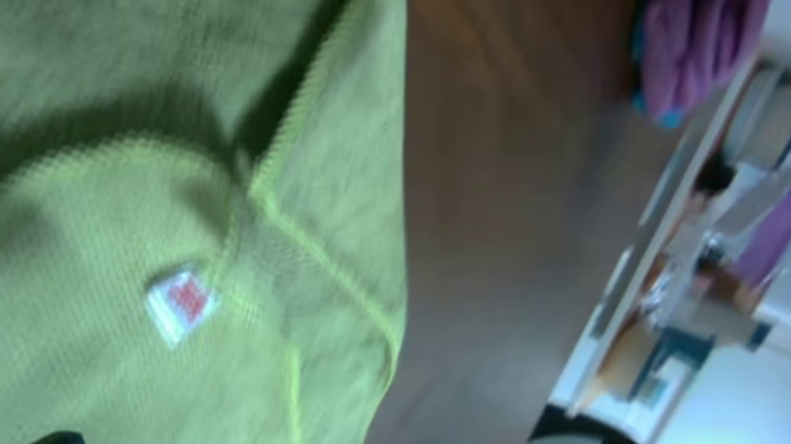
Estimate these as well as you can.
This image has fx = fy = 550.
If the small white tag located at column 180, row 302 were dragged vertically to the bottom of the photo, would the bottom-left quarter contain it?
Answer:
Yes.
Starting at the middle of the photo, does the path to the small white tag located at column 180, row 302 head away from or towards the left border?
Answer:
Towards.
